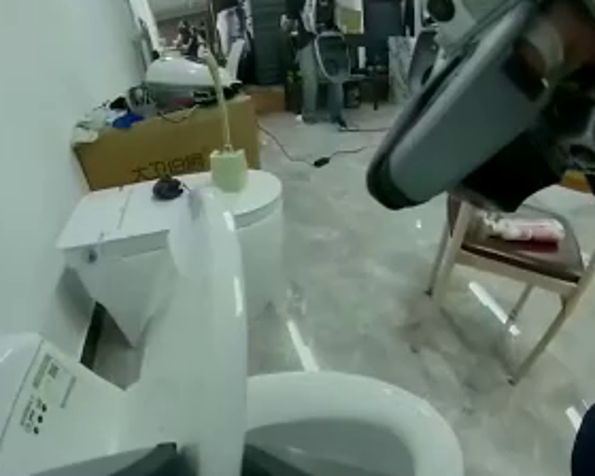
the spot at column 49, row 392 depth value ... 30.4 cm
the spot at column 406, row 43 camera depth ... 382.1 cm
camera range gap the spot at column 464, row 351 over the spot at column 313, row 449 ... 57.6 cm
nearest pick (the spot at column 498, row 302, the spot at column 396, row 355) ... the spot at column 396, row 355
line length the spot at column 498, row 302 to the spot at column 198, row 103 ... 151.3 cm
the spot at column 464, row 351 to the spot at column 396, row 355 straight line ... 24.7 cm
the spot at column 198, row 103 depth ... 138.6 cm
